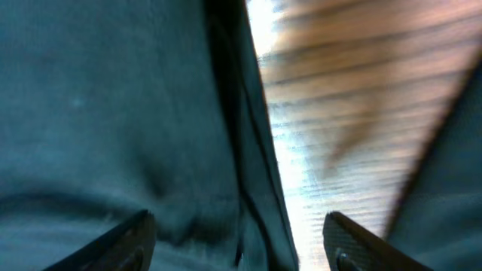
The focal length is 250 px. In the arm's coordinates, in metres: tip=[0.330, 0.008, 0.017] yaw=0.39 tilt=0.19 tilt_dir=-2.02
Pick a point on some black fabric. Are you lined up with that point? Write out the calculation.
Black fabric: pixel (134, 127)
Where the gripper would land: (245, 182)
Error right in the image ~ -0.051 m
Error up in the image ~ 0.024 m
Image right, in the arm's axes = (cos(yaw), sin(yaw)) = (cos(0.39), sin(0.39)) = (0.925, 0.380)
Image up, in the arm's axes = (-sin(yaw), cos(yaw)) = (-0.380, 0.925)
Move = error right * image right + error up * image up = -0.051 * (0.925, 0.380) + 0.024 * (-0.380, 0.925) = (-0.056, 0.003) m
Goal = tip + move = (0.330, 0.008) + (-0.056, 0.003) = (0.274, 0.011) m
Length of the move = sqrt((-0.056)**2 + 0.003**2) = 0.056 m
Lined up (within 0.02 m)? 0.056 >= 0.02, so no
